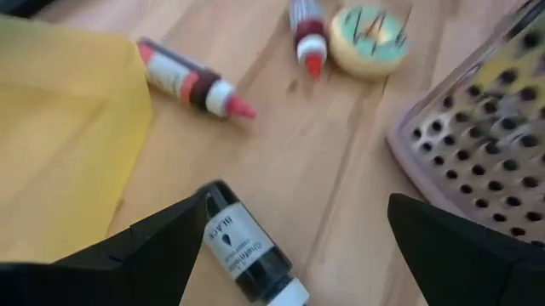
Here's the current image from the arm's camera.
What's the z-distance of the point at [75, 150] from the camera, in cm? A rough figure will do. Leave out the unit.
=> 22
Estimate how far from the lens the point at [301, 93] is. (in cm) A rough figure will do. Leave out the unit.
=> 27
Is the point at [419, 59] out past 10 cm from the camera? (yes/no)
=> Yes
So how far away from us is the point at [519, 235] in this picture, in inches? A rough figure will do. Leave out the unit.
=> 7
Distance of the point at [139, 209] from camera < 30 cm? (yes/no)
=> Yes
